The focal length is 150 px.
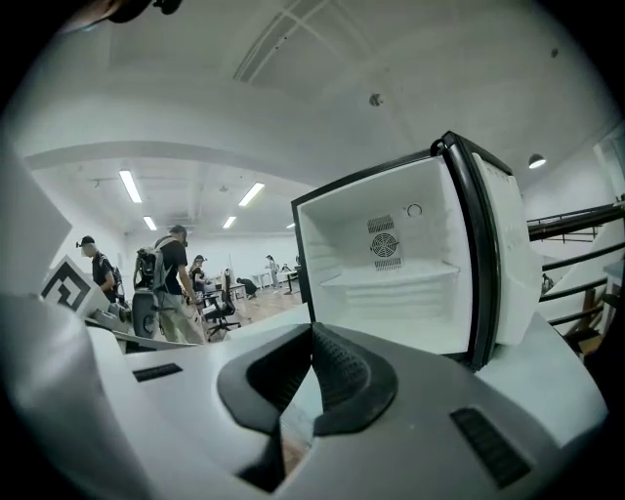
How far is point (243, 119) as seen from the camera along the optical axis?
4.072ft

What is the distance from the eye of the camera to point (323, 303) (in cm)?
42.2

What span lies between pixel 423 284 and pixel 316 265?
35.4 centimetres

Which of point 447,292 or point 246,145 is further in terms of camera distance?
point 246,145

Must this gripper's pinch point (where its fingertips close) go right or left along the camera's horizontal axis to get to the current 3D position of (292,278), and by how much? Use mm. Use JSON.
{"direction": "left", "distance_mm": 657}

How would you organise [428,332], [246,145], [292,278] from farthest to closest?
1. [292,278]
2. [246,145]
3. [428,332]

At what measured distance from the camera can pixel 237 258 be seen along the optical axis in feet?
14.885

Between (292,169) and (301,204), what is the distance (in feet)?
5.154

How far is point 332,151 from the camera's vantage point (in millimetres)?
1999

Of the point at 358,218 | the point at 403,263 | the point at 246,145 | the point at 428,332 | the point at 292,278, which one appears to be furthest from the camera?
the point at 292,278

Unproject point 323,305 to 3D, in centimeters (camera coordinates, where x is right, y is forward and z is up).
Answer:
(3.3, 42.1, -16.2)

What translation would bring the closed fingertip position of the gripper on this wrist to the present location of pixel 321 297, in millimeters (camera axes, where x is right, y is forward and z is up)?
(34, 312, -84)

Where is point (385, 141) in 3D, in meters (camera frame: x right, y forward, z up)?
(1.282, 2.100, 1.932)

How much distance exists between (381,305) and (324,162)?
2128 mm

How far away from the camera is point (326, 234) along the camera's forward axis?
0.513 m

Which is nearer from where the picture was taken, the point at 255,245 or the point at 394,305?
the point at 394,305

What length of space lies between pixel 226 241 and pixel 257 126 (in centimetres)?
398.5

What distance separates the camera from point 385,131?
75.34 inches

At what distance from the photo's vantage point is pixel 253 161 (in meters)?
1.379

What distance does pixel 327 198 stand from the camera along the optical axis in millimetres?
379

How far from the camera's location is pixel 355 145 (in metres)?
2.087

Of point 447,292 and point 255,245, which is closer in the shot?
point 447,292

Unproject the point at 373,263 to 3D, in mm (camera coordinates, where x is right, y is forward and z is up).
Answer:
(218, 505, -46)

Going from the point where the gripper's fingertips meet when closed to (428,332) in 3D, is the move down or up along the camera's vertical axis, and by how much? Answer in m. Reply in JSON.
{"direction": "down", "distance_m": 0.164}

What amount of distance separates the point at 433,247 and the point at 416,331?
25.9cm

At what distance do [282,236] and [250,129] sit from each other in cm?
410.4

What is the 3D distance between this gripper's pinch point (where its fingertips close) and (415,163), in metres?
0.352
